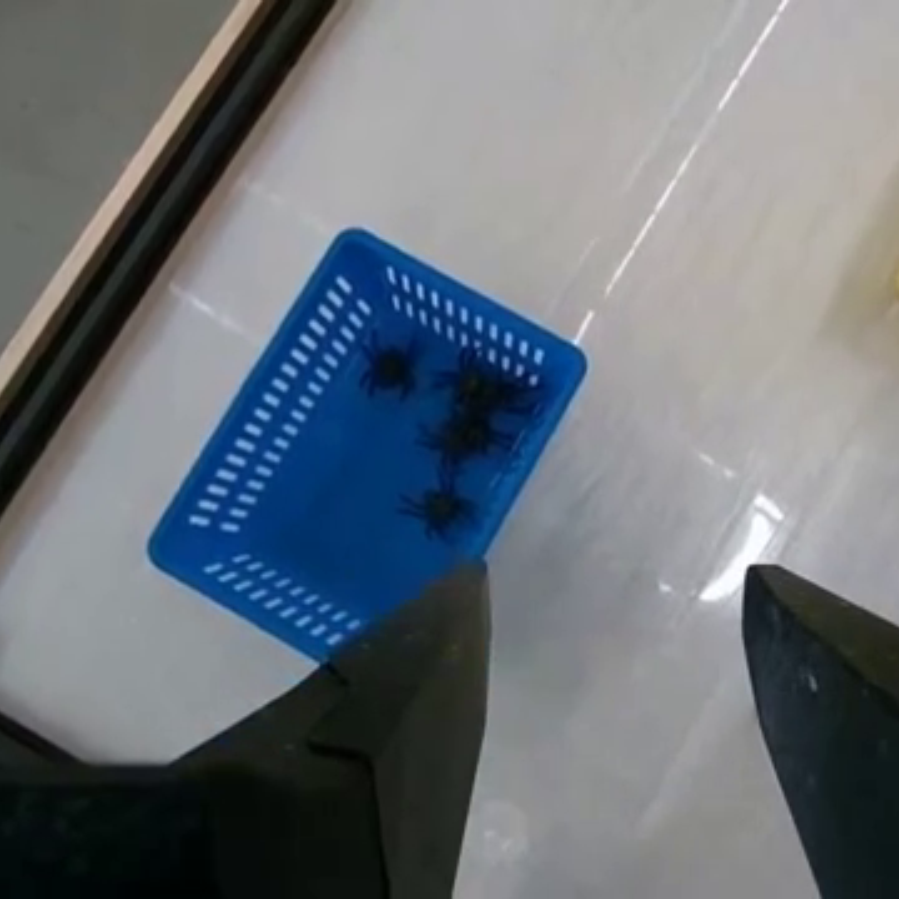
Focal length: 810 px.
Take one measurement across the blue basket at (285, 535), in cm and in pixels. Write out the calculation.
True size ~ 15.2 cm
Edge pixels: (266, 631), (468, 289)
Size in the image = sqrt((468 - 266)**2 + (631 - 289)**2) = 397 px
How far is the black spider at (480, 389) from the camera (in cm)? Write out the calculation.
True size ~ 3.5 cm
Edge pixels: (453, 370), (517, 414)
Size in the image = sqrt((517 - 453)**2 + (414 - 370)**2) = 78 px
Depth = focal length * true size / size in the image = 810 * 3.5 / 78 = 36.3 cm
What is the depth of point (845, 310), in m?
0.378
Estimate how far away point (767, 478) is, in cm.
36.9
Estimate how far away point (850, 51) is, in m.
0.395
